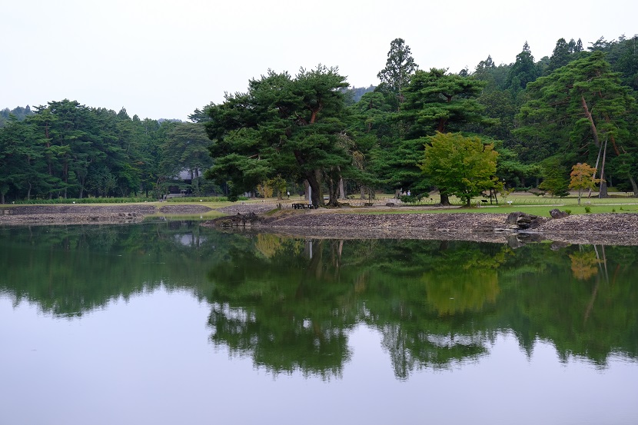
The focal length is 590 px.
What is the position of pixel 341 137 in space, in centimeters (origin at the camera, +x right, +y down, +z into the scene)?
(172, -572, 4447)

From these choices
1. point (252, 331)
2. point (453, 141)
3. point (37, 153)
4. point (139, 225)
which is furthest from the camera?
point (37, 153)

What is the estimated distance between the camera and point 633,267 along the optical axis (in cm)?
1966

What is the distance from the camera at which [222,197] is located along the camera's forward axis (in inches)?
3108

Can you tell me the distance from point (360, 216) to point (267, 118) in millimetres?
10287

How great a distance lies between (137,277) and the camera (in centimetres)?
2066

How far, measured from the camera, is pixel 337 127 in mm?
44875

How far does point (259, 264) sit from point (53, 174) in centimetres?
6659

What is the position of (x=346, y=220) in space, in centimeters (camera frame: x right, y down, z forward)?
(195, 55, 4188)

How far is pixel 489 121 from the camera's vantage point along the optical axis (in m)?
45.1

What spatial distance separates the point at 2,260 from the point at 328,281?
16.0 meters

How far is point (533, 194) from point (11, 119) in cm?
6723

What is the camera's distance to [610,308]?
45.4 ft

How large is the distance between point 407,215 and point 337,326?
91.0 feet

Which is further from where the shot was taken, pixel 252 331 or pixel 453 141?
pixel 453 141

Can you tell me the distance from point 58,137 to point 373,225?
2178 inches

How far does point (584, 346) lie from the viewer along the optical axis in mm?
10953

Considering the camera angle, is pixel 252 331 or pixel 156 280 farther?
pixel 156 280

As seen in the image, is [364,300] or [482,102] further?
[482,102]

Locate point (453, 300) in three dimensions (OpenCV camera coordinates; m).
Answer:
(3.52, 2.31, 15.28)

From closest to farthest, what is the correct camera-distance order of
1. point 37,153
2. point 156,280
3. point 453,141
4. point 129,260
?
point 156,280 → point 129,260 → point 453,141 → point 37,153

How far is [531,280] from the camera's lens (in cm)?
1794

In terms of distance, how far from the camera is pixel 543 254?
24.1 m
